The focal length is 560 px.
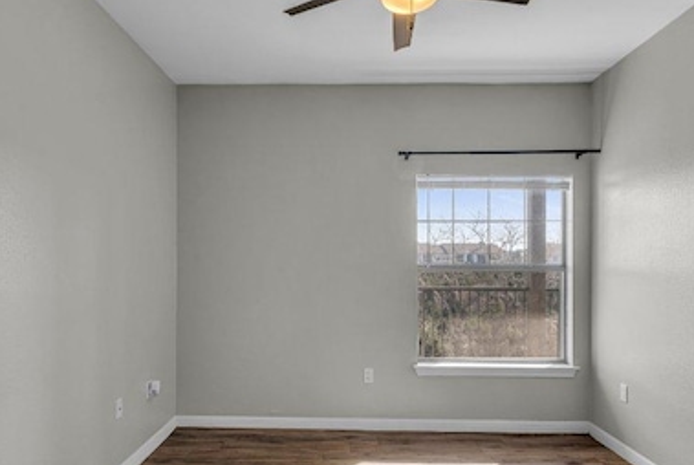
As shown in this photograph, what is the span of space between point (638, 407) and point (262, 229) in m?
2.84

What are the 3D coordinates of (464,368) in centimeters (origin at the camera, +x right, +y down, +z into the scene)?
(88, 104, 423)

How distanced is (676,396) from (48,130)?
11.7 feet

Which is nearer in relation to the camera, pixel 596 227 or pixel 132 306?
pixel 132 306

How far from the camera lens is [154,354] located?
3.82m

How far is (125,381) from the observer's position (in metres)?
3.32

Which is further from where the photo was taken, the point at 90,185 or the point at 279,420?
the point at 279,420

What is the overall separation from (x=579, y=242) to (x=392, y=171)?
151cm

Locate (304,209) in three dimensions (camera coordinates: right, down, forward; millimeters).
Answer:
(-329, -168, 4317)

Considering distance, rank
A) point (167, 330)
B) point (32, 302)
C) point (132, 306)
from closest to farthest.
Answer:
point (32, 302)
point (132, 306)
point (167, 330)

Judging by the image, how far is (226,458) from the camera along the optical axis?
3.59m

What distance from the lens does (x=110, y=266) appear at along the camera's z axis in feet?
10.3

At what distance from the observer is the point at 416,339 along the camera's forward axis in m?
4.27

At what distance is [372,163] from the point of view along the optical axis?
4.33 metres

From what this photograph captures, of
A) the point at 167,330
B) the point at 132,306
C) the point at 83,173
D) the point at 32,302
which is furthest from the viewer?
the point at 167,330

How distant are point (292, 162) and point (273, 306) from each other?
1119mm

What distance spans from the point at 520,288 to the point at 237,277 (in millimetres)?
2194

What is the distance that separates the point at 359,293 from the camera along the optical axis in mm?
4292

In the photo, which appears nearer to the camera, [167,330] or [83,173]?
[83,173]

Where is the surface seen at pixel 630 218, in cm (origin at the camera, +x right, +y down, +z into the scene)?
(186, -8, 377)

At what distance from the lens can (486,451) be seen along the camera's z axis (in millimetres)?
3794

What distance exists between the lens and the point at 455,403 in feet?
14.0

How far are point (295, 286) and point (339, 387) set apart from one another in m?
0.84
